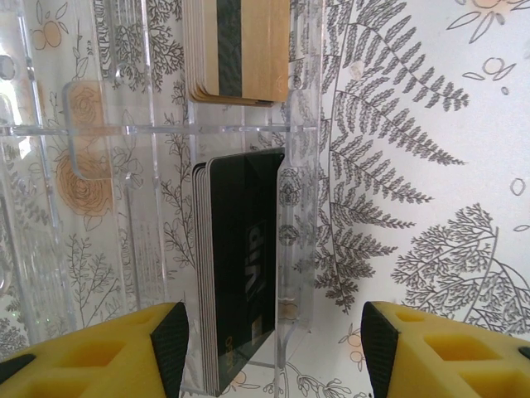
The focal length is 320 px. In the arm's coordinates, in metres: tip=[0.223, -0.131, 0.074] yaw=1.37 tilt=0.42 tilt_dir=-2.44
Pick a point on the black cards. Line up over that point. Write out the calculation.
Black cards: pixel (241, 265)
Going straight down, the gripper lands at: (316, 249)
Gap right in the picture ≈ -0.019 m
Gap up in the picture ≈ 0.005 m (measured in the arm's xy plane; from this camera angle, the point appears below the landing spot)
Picture right, in the arm's axes = (cos(yaw), sin(yaw)) = (cos(1.37), sin(1.37)) = (0.199, 0.980)
Picture up, in the arm's axes = (-sin(yaw), cos(yaw)) = (-0.980, 0.199)
Move = gap right × picture right + gap up × picture up = -0.019 × (0.199, 0.980) + 0.005 × (-0.980, 0.199) = (-0.009, -0.018) m
Target = tip + move = (0.223, -0.131) + (-0.009, -0.018) = (0.214, -0.149) m
Length of the move = √((-0.009)² + (-0.018)²) = 0.02012 m
Lined up to begin with (within 0.02 m)? 0.02012 ≥ 0.02, so no
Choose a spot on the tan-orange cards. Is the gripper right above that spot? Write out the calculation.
Tan-orange cards: pixel (244, 46)
Going straight down, the gripper lands at: (316, 249)
Gap right in the picture ≈ -0.016 m
Gap up in the picture ≈ 0.079 m
Picture right, in the arm's axes = (cos(yaw), sin(yaw)) = (cos(1.37), sin(1.37)) = (0.199, 0.980)
Picture up, in the arm's axes = (-sin(yaw), cos(yaw)) = (-0.980, 0.199)
Move = gap right × picture right + gap up × picture up = -0.016 × (0.199, 0.980) + 0.079 × (-0.980, 0.199) = (-0.081, 0.000) m
Target = tip + move = (0.223, -0.131) + (-0.081, 0.000) = (0.142, -0.131) m
Length of the move = √((-0.081)² + 0.000²) = 0.081 m
Lined up (within 0.02 m)? 0.081 ≥ 0.02, so no
